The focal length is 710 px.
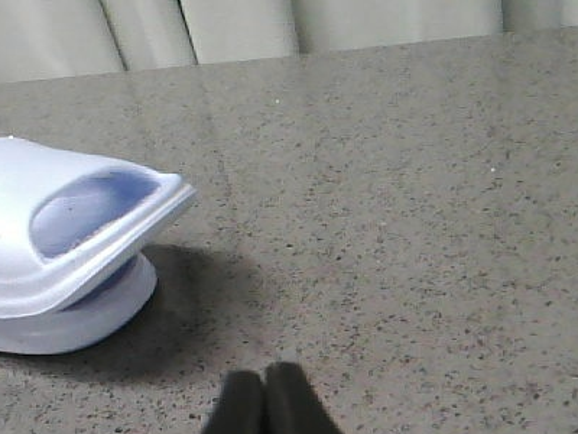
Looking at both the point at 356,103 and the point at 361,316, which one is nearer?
the point at 361,316

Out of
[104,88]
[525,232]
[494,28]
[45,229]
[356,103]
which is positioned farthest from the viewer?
[104,88]

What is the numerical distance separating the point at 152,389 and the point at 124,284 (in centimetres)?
5.6

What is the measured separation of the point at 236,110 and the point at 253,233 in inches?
6.71

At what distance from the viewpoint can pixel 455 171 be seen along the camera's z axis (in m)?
0.412

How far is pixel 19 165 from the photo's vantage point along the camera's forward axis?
1.027ft

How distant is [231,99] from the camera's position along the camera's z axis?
56.1 centimetres

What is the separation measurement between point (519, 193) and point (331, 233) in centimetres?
10.1

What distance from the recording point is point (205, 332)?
33.6 cm

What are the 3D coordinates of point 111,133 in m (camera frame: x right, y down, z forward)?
(-0.138, -0.065, 0.550)

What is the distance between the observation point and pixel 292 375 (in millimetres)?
108

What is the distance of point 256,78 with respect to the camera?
588 millimetres

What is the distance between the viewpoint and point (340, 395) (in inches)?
11.30

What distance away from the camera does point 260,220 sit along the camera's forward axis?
16.05 inches

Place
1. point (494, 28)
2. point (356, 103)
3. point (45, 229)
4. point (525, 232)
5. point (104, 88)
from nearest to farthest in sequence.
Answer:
point (45, 229) < point (525, 232) < point (356, 103) < point (494, 28) < point (104, 88)

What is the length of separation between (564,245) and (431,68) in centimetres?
23.2

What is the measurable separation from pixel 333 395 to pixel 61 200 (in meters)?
0.143

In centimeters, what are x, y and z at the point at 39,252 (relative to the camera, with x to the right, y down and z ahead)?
(-9.6, 1.4, 27.1)

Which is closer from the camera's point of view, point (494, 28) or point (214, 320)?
point (214, 320)

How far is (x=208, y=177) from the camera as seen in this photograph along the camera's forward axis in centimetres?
46.2

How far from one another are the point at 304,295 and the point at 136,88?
345mm

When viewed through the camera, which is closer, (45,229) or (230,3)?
(45,229)

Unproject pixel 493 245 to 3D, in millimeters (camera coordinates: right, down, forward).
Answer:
(100, 14, 349)
